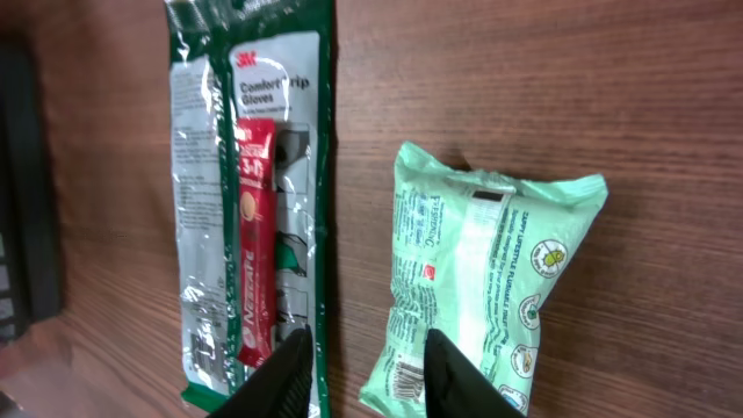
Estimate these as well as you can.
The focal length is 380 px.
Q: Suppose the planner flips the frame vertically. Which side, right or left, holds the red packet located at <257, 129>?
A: left
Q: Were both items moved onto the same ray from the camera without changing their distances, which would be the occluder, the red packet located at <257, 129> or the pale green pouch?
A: the pale green pouch
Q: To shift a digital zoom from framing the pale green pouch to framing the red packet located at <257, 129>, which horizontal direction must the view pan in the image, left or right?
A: left
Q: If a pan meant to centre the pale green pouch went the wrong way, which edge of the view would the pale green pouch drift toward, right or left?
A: right
